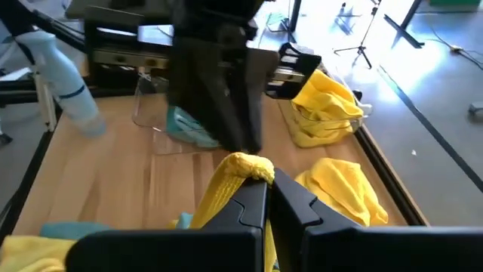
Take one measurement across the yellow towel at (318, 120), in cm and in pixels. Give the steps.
Actual size ≈ 16.7 cm
Opposite edges: (299, 146), (344, 87)
Apparent size = √((344 - 299)² + (146 - 87)²) = 74 px
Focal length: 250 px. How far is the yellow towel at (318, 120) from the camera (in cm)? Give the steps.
Distance = focal length · actual size / apparent size = 250 · 16.7 / 74 = 56.4 cm
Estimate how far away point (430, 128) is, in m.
1.89
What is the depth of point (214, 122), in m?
0.16
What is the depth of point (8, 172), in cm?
49.8
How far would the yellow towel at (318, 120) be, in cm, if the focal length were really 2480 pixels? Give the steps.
Distance = focal length · actual size / apparent size = 2480 · 16.7 / 74 = 559.7 cm
